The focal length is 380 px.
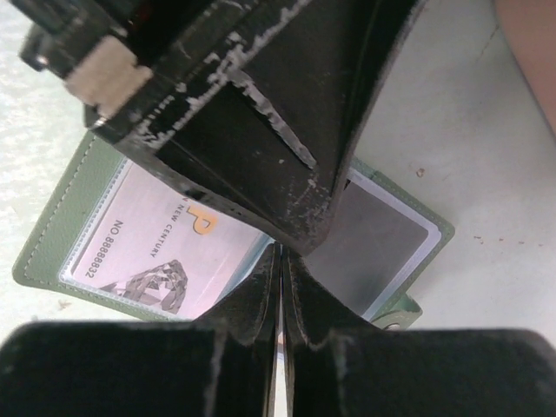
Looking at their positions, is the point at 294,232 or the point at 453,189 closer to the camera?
the point at 294,232

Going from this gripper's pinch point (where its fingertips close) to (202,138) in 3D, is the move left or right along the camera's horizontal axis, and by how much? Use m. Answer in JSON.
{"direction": "left", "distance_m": 0.017}

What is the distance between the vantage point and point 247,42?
6.1cm

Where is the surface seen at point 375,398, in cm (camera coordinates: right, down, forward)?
(0.8, 1.5, 2.9)

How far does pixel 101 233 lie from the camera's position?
0.14 m

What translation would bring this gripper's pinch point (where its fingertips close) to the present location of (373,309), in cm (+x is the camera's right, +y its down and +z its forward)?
(4.5, 3.2, 3.1)

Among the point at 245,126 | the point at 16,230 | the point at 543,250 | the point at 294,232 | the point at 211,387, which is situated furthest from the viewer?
the point at 543,250

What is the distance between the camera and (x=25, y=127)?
4.84 inches

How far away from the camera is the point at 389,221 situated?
16.1 cm

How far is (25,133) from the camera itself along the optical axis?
124 millimetres

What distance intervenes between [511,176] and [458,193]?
0.03 metres

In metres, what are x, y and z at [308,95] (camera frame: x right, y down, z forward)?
(0.007, -0.027, 0.089)

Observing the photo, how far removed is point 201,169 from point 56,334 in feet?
0.18

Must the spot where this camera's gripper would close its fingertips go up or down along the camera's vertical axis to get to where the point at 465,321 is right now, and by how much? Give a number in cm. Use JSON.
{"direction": "down", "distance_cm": 5.0}

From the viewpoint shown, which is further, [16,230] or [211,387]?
[16,230]

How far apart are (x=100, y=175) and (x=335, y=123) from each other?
86 mm

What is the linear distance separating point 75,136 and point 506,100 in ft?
0.57

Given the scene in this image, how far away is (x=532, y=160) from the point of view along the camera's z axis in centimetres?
17.9

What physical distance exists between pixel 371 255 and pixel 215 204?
0.325 feet

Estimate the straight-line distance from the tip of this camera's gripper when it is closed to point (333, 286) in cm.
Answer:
3.5

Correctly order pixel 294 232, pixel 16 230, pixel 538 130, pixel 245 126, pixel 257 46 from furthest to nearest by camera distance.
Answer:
pixel 538 130 → pixel 16 230 → pixel 294 232 → pixel 245 126 → pixel 257 46

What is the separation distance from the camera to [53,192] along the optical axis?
0.13 metres

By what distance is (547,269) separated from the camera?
0.713 ft

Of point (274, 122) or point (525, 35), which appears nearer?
point (274, 122)

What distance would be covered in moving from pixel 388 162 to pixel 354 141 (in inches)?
2.55

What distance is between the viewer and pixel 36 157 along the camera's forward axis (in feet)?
0.42

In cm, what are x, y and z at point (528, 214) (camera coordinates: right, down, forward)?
(13.3, 0.3, 19.4)
